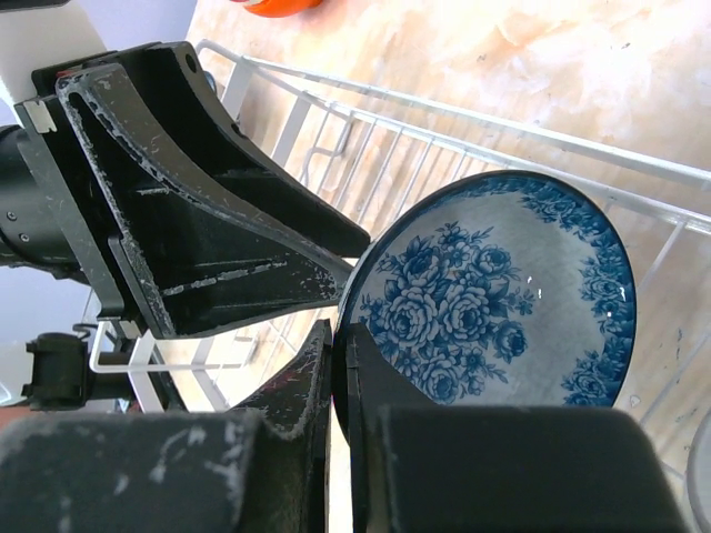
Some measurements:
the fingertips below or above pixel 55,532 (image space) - above
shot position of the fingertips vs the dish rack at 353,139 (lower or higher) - lower
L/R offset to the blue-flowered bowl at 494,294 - right by 0.06 m
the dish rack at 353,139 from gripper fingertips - 0.25 m
